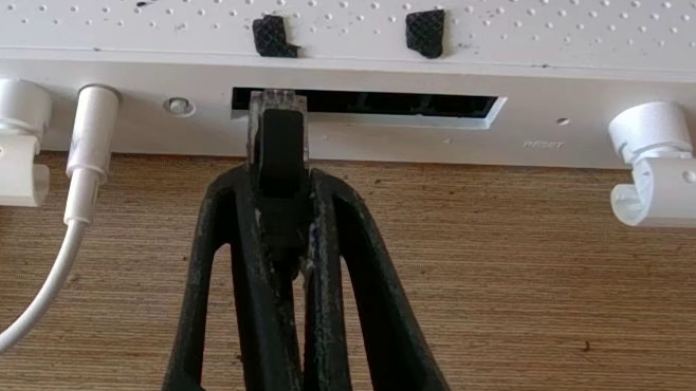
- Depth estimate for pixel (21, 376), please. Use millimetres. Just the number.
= 141
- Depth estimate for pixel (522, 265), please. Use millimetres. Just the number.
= 177
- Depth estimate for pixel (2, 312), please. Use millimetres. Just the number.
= 148
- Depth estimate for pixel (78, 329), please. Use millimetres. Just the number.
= 149
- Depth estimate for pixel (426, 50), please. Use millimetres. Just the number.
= 148
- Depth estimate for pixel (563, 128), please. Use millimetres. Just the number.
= 171
